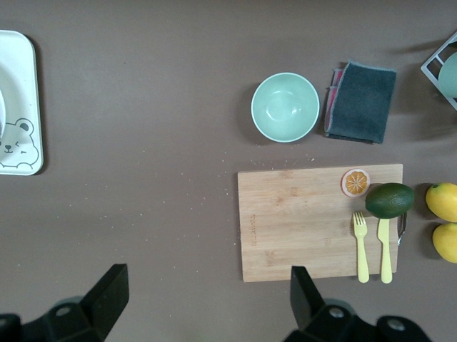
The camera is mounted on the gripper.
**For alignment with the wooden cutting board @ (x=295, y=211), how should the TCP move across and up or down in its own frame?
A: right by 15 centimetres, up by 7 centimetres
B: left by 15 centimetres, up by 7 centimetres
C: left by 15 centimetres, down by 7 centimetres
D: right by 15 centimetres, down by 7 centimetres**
D

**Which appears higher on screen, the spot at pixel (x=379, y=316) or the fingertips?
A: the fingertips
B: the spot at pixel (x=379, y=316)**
A

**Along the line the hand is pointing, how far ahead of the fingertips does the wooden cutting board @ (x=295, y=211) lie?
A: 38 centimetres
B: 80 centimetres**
A

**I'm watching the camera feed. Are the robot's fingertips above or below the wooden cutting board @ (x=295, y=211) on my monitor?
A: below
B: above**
A

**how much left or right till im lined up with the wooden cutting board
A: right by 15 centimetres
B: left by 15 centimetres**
A

